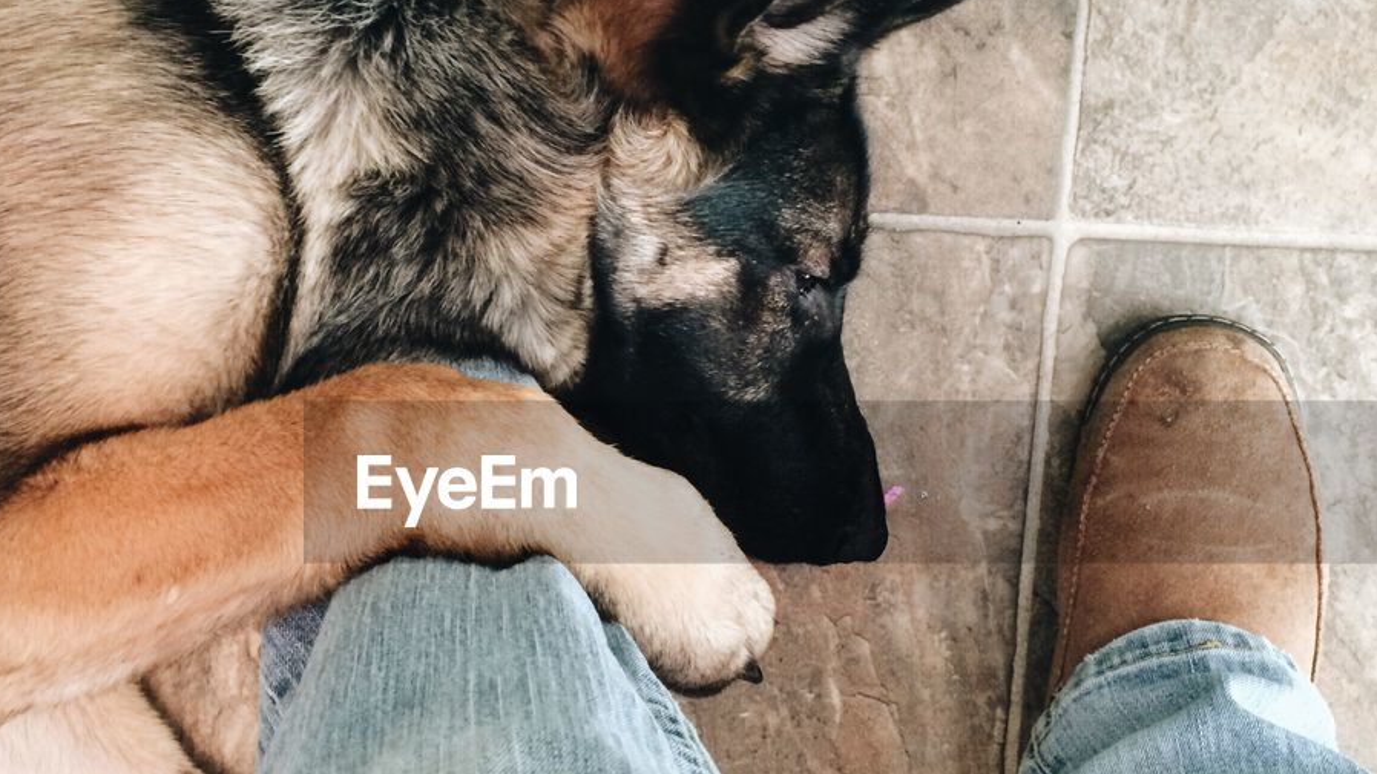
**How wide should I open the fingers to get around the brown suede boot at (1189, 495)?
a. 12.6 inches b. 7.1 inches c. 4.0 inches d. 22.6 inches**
c.

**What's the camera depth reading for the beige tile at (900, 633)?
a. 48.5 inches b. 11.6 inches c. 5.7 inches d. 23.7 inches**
d.

